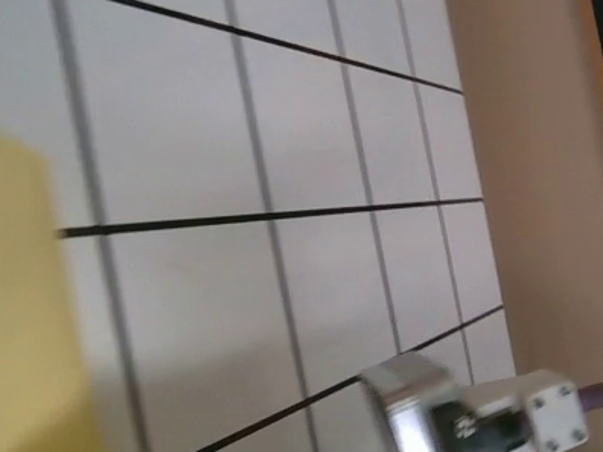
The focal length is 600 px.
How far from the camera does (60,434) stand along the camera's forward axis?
213 mm

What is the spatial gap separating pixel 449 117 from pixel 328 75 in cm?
17.7

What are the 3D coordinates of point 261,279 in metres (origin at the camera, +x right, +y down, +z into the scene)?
(-0.020, 0.027, 0.306)

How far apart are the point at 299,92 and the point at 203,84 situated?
0.077 meters

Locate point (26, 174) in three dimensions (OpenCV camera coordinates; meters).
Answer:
(-0.099, -0.018, 0.224)

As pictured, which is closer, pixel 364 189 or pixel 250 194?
pixel 250 194

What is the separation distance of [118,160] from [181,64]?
6.5cm

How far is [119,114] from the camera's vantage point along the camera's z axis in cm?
26.0

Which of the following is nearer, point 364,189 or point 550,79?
point 364,189

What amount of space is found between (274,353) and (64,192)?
0.420 feet

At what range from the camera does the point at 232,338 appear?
0.930 ft

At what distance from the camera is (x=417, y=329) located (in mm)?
417

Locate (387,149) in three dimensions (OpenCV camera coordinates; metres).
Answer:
(0.062, -0.054, 0.431)

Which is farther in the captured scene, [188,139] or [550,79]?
[550,79]

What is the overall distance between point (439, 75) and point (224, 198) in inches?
11.76

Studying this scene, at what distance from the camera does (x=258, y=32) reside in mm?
342

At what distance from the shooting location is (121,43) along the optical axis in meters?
0.269

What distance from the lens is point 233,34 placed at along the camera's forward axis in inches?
12.84

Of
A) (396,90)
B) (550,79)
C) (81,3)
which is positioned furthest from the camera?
(550,79)

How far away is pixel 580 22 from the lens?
0.561 m

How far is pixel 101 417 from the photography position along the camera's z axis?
22.6 centimetres

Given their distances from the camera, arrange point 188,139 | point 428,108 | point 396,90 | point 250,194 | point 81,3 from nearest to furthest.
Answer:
1. point 81,3
2. point 188,139
3. point 250,194
4. point 396,90
5. point 428,108

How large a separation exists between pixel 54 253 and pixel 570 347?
51.7 centimetres
